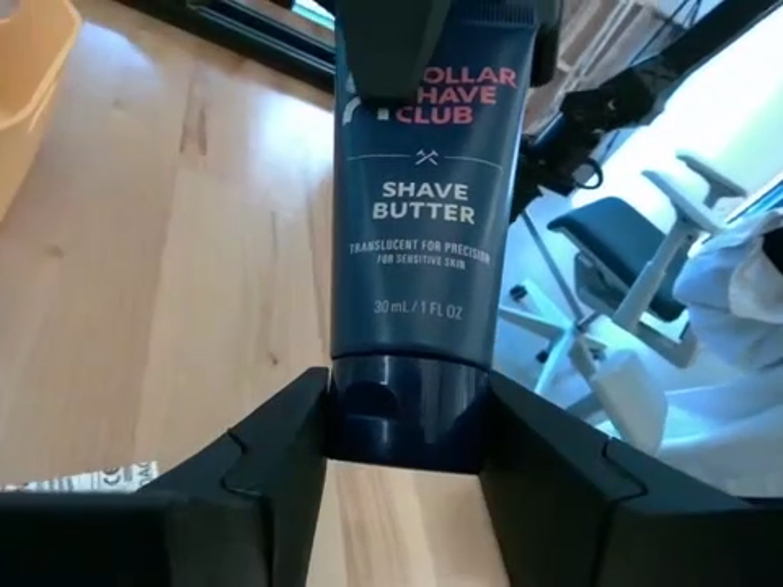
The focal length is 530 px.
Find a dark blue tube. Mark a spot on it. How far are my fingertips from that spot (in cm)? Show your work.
Where the fingertips would meet: pixel (399, 391), depth ≈ 11.0 cm
Dark blue tube: pixel (428, 152), depth ≈ 9.9 cm
Ahead = object depth − fingertip depth = 9.9 − 11.0 = -1.1 cm
Right of the fingertips ≈ 0.4 cm
Down from the fingertips ≈ -4.6 cm
Distance = √(ahead² + right² + down²) = √((-1.1)² + 0.4² + (-4.6)²) = 4.7 cm
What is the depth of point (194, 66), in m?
0.448
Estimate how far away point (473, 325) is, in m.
0.093
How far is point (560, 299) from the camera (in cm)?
202.5
